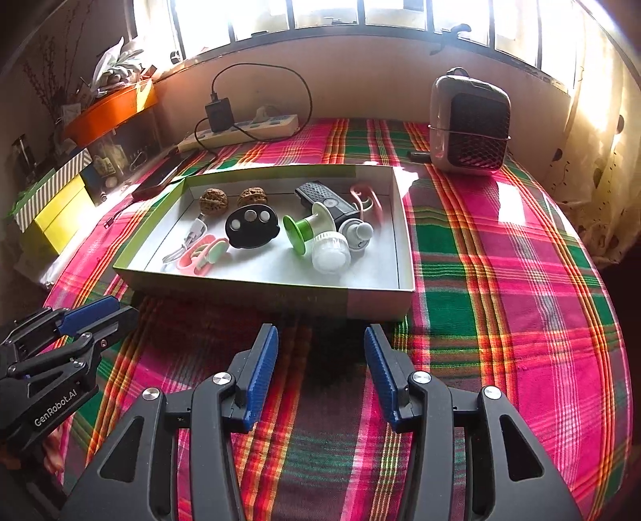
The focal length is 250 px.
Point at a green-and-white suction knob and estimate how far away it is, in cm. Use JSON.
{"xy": [303, 230], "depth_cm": 18.0}
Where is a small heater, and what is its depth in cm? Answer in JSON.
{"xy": [468, 109], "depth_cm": 20.1}
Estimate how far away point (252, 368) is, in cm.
8.3
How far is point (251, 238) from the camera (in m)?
0.20
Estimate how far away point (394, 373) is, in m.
0.08
